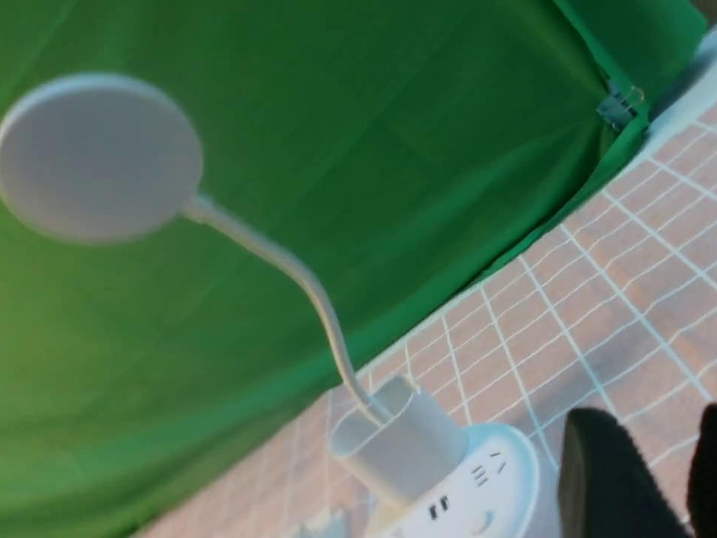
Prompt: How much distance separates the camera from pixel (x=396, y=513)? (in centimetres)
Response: 42.3 centimetres

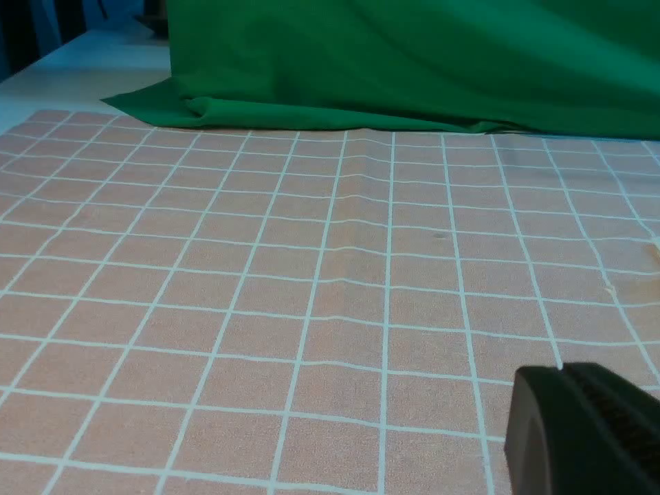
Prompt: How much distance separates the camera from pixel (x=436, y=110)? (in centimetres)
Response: 63.1 centimetres

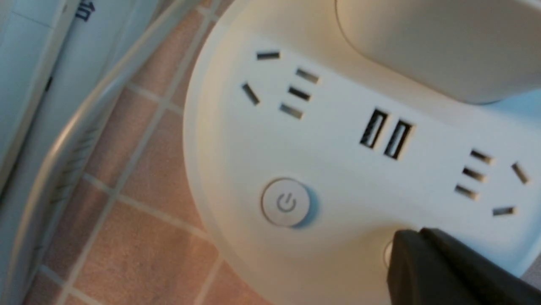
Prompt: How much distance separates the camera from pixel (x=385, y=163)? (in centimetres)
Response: 12.3 centimetres

